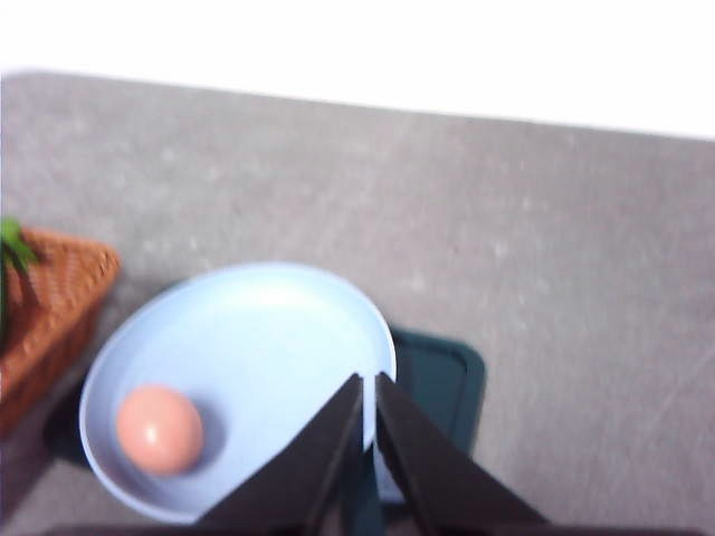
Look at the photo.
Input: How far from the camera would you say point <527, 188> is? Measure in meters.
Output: 0.548 m
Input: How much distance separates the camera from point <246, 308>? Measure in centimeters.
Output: 40.1 cm
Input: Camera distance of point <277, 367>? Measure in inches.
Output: 14.3 in
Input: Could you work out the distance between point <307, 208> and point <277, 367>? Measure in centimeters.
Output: 21.3 cm
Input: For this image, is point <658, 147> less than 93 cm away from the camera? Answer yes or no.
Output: yes
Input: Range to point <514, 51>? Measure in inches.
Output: 24.6 in
